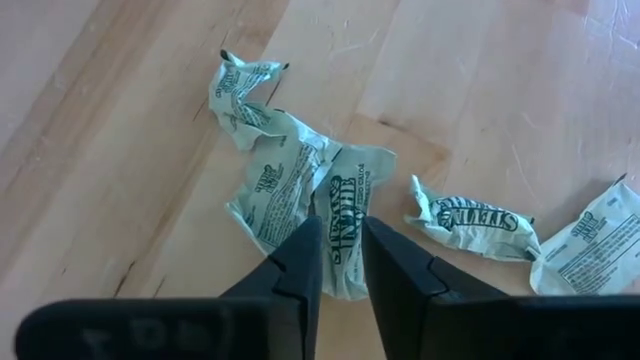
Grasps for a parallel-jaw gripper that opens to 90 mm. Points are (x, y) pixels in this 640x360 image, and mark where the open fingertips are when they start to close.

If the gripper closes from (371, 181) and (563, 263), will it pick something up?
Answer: No

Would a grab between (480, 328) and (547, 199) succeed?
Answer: No

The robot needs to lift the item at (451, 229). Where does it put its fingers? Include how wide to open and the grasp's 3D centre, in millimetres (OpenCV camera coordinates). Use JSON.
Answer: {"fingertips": [[451, 283], [479, 176]], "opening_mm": 43, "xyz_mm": [55, 18, 121]}

